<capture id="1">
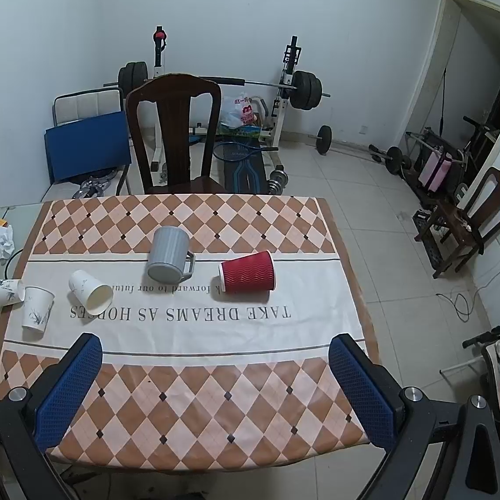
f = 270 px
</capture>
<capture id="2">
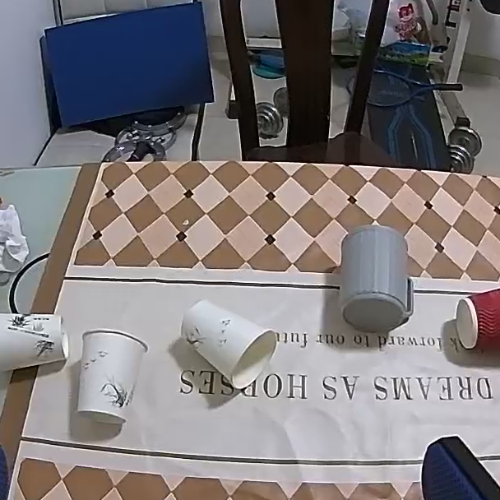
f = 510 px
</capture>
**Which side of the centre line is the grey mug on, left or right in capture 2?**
Right.

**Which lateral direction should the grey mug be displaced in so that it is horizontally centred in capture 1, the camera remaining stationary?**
Right.

